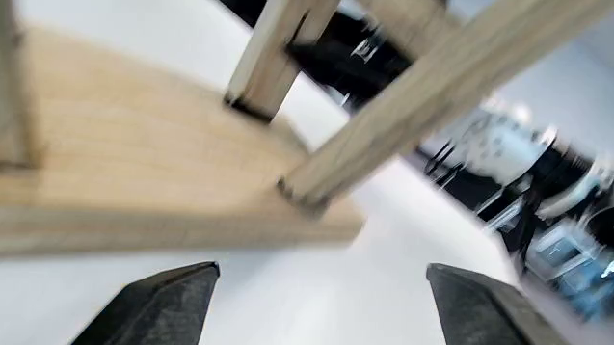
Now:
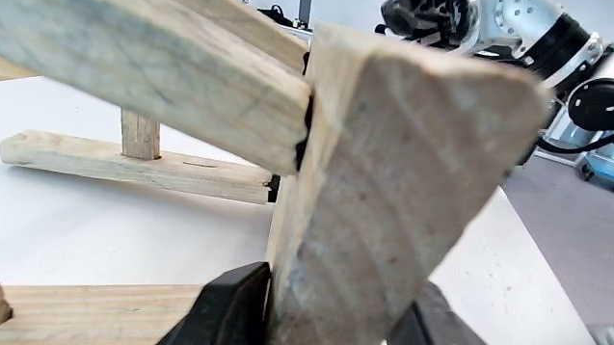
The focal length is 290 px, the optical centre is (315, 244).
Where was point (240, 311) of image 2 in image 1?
on the gripper
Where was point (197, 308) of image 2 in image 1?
on the gripper
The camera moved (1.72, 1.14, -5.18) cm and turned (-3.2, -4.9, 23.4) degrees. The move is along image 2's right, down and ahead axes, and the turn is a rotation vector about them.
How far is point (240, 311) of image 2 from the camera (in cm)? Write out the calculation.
Same point in image 1: it moves with the camera, so can't triangulate
Depth ≈ 6.9 cm
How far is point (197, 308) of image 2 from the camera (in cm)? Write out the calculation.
Same point in image 1: it moves with the camera, so can't triangulate
Depth ≈ 6.7 cm
